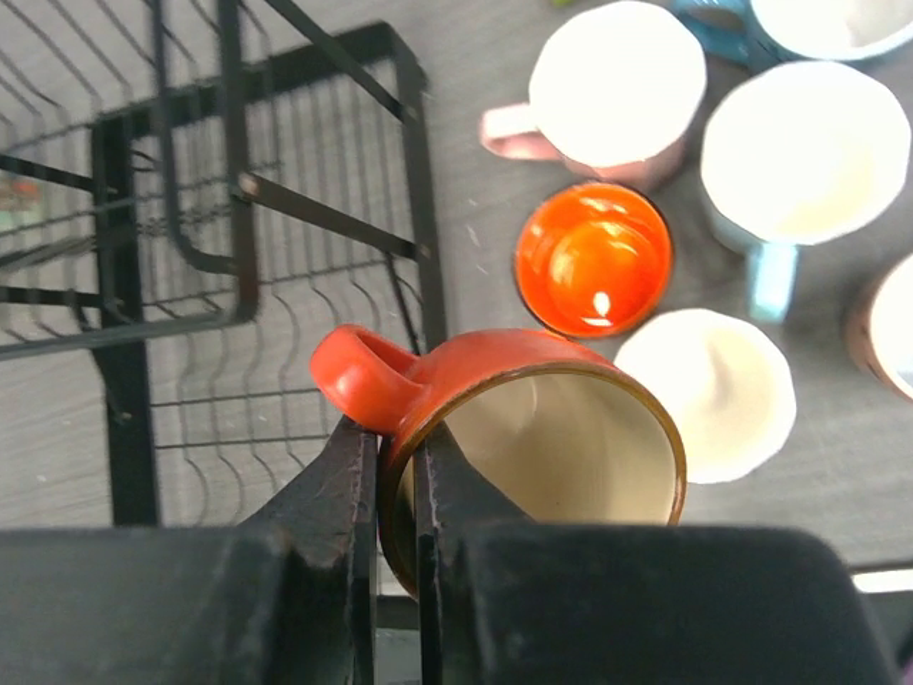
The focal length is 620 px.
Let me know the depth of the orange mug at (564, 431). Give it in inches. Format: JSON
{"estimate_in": 6}
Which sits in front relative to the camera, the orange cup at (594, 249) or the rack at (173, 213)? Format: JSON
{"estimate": "rack"}
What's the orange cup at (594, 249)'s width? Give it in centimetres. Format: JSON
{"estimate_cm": 9}
